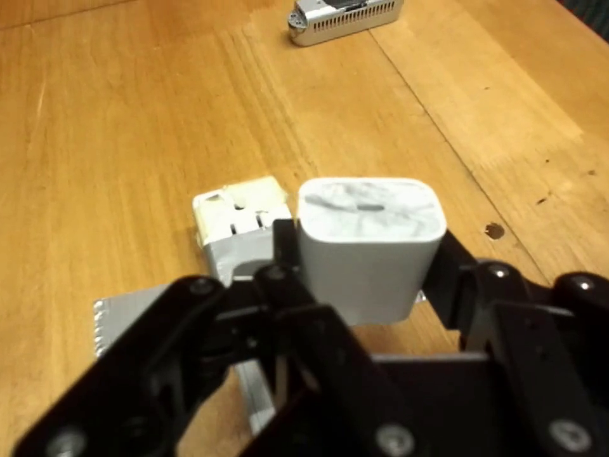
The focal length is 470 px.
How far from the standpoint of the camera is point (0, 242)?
247mm

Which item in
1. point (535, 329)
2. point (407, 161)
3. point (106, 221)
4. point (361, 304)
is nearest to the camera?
point (535, 329)

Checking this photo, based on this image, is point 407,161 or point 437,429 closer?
point 437,429

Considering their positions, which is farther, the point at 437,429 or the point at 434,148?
the point at 434,148

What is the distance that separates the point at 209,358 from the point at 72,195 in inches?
7.59

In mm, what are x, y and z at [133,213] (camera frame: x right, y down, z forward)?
(-96, -8, 256)

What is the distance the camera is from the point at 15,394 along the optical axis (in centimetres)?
20.0

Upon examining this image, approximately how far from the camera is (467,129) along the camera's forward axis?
0.288 meters

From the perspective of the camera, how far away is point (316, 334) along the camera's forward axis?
9.4 centimetres

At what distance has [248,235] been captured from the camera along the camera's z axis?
0.699 ft

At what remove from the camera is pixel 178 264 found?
237mm

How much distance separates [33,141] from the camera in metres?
0.290

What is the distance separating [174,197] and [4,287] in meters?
0.098

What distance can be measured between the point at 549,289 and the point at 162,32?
0.331 m

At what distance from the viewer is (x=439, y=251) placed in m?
0.154

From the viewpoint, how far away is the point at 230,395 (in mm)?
199

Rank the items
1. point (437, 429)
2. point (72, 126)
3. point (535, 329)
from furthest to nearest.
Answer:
point (72, 126), point (535, 329), point (437, 429)

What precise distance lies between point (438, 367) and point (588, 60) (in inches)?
12.22

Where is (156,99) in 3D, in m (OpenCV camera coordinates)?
(-0.100, -0.087, 0.311)

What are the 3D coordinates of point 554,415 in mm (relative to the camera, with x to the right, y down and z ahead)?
(40, 30, 77)

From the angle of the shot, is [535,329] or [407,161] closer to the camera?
[535,329]

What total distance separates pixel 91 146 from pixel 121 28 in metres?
0.129

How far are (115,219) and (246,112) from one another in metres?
0.109
